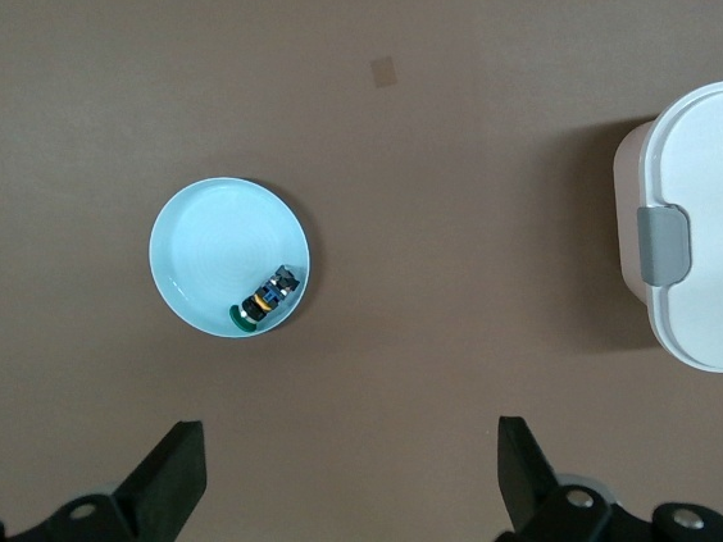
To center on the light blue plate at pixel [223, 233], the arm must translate left.
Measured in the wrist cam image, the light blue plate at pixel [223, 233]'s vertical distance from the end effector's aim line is 0.03 m up.
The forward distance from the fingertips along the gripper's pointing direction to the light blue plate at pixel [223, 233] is 0.41 m.
